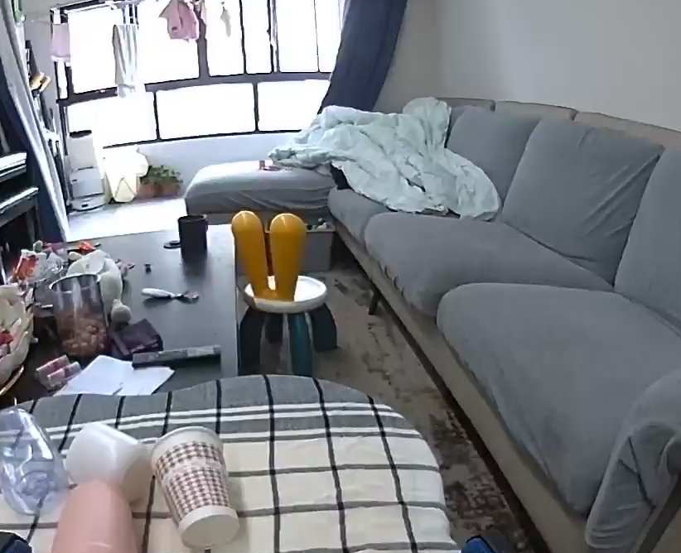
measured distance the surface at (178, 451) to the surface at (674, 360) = 3.2 ft
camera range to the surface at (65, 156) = 13.4 ft
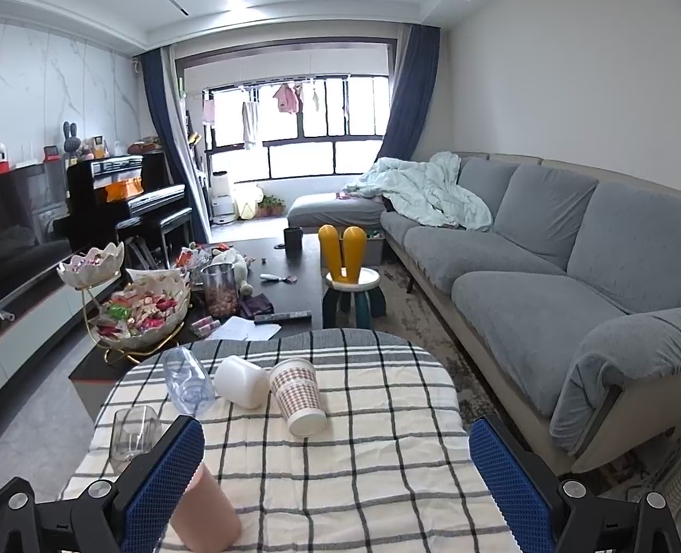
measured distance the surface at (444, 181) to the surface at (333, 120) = 8.2 ft
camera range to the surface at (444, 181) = 7.8 ft
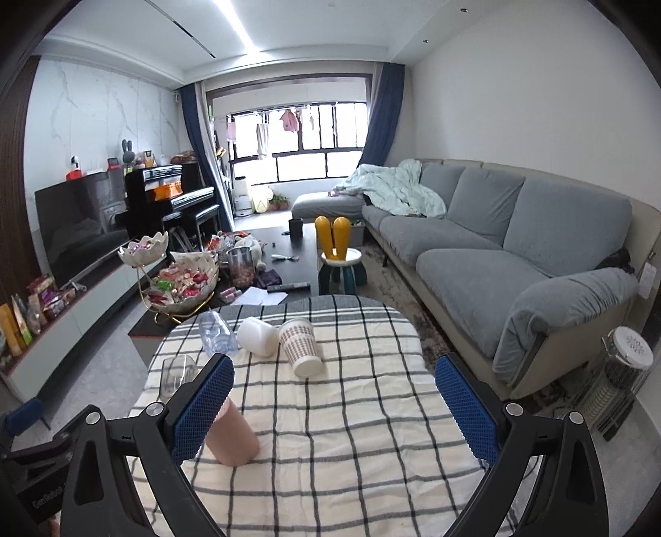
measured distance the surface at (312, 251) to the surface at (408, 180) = 5.2 ft
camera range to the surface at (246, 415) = 1.1 ft
